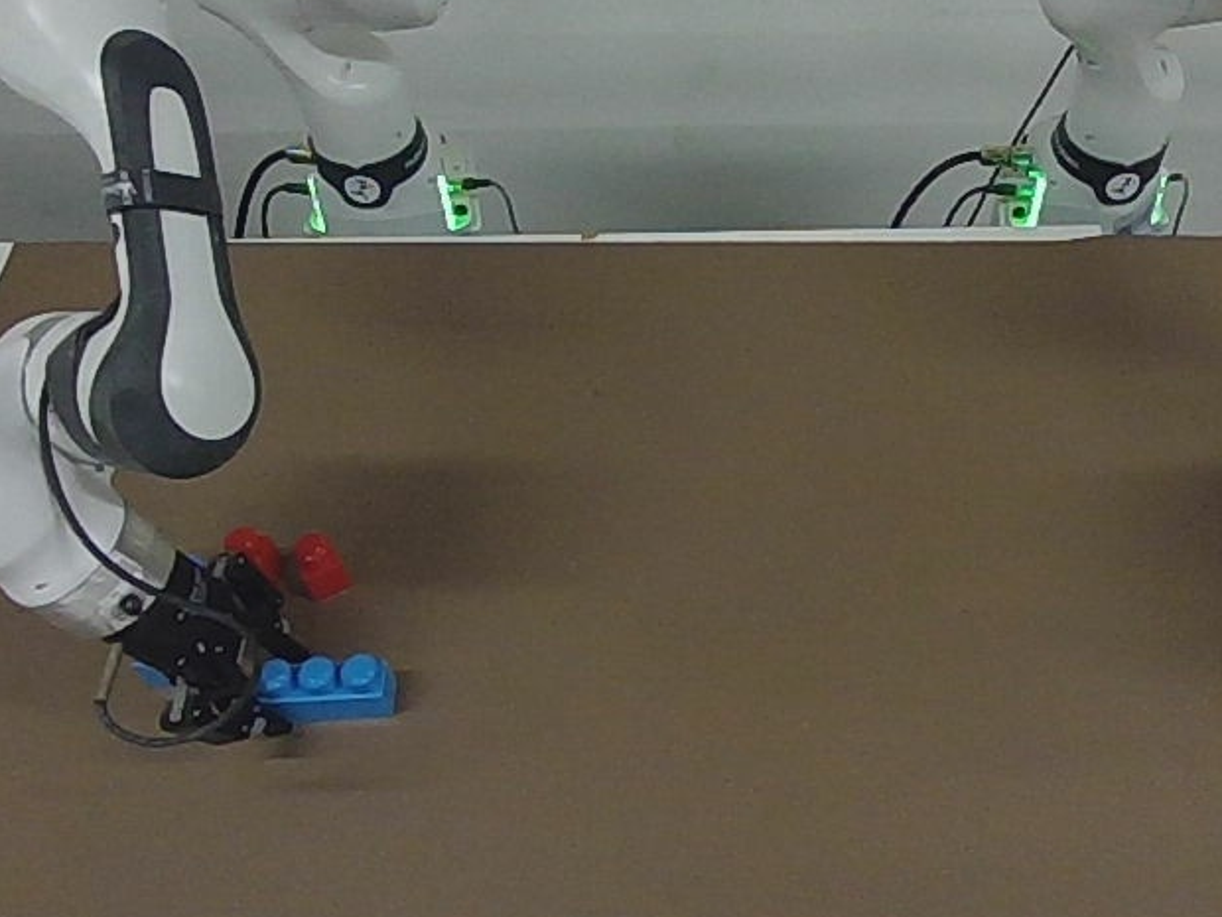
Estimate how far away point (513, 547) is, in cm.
102.9
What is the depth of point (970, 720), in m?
0.944
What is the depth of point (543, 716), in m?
0.941
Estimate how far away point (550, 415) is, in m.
1.107
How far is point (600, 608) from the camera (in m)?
0.993
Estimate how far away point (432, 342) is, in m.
1.163
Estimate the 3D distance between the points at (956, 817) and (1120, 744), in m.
0.146
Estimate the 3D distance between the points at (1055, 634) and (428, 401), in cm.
59.6
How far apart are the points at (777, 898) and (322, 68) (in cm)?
88.2
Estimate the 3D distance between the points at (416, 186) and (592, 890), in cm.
79.6
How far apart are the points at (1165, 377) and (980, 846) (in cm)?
49.7
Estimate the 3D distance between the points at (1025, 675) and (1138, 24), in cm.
62.7
